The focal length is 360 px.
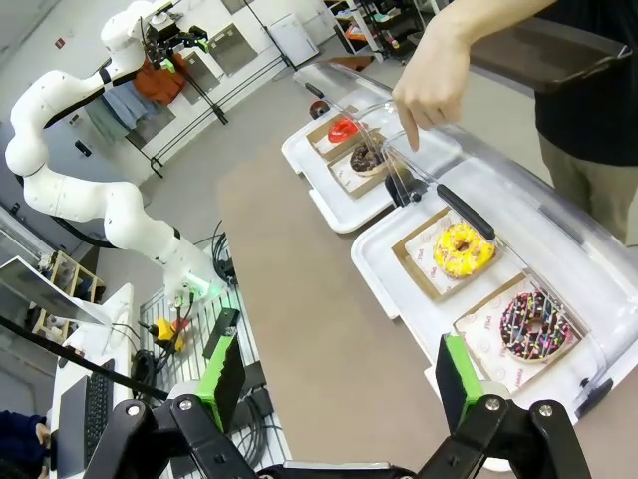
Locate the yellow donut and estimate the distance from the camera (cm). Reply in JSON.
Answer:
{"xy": [461, 250], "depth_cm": 52.7}

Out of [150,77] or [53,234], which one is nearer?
[150,77]

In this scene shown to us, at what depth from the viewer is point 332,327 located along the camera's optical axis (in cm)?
59.5

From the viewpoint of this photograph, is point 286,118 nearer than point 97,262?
Yes

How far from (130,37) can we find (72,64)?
3.567 m

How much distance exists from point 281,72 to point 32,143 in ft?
12.663

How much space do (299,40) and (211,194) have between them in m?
2.205

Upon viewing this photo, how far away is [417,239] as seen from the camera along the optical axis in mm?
598

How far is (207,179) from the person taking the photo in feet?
10.590

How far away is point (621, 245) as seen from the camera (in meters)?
0.369

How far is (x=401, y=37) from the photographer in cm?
278.3

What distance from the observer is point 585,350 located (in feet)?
1.125

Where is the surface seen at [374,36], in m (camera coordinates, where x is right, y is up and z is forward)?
(0.494, 1.905, 2.861)

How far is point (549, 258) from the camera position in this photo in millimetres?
454

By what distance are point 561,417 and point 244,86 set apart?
4599 millimetres

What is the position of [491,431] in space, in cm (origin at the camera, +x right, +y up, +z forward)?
(4.4, -4.7, 7.7)

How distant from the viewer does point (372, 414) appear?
0.473 metres

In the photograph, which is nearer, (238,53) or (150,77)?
(150,77)
